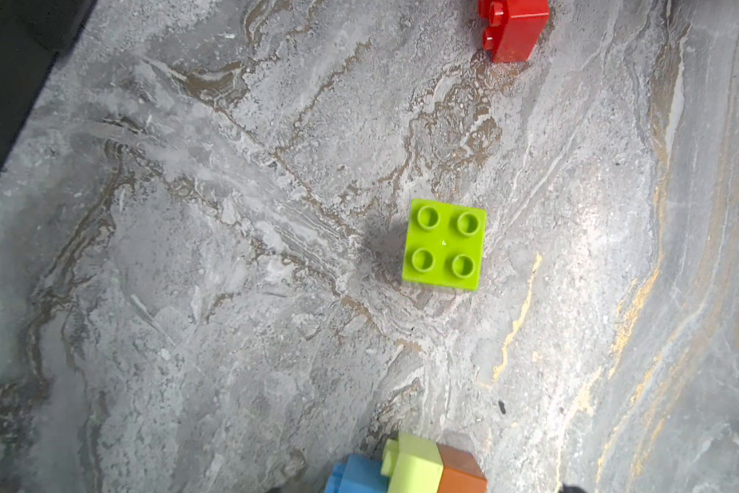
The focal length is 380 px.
### How wide is the lime brick at (443, 245), for grasping purposes? Report lengths in m. Round it.
0.03

### What's the z-distance of the red brick at (514, 13) from the camera? Report lengths in m. Round it.
0.17

